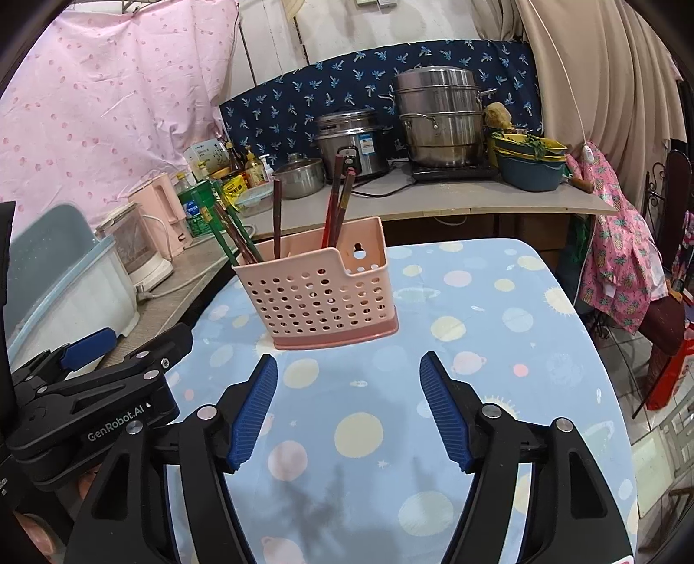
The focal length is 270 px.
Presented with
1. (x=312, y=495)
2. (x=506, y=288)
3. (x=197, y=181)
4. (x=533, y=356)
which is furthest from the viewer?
(x=197, y=181)

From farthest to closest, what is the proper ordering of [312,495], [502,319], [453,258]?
[453,258] > [502,319] > [312,495]

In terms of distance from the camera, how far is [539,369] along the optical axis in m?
0.249

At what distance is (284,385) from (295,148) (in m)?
1.136

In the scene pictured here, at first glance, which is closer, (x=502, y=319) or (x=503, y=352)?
(x=503, y=352)

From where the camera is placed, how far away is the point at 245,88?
984mm

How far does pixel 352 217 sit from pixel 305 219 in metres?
0.144

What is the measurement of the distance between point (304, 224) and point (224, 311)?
12.01 inches

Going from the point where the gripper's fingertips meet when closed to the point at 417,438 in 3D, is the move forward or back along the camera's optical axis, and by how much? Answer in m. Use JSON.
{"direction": "forward", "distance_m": 0.108}

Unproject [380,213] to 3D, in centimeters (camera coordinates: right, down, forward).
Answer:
(7.5, -18.8, 62.7)

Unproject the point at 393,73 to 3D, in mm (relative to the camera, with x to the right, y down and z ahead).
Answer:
(177, -873, 804)

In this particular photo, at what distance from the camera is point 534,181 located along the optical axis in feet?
1.875

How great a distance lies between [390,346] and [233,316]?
0.305 m

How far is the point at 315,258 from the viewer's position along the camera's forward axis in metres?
0.289

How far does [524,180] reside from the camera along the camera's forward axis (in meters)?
0.591

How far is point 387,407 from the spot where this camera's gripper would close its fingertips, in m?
0.176

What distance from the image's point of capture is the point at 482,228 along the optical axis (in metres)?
0.688

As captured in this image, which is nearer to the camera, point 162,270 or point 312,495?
point 312,495

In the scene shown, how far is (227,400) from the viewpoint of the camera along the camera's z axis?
8.1 cm

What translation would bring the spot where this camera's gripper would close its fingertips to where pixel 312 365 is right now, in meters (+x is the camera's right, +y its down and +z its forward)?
(-0.050, 0.061, 0.218)

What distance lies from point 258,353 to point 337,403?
0.534 ft

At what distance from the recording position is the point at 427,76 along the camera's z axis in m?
0.543

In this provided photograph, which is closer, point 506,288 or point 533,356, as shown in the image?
point 533,356

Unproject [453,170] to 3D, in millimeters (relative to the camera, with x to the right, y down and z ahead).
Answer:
(315, -364, 705)

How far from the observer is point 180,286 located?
0.497 meters

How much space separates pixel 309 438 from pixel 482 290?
12.71 inches

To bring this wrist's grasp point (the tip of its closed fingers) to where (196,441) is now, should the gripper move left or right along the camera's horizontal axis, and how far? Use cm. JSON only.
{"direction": "left", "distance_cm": 4.4}
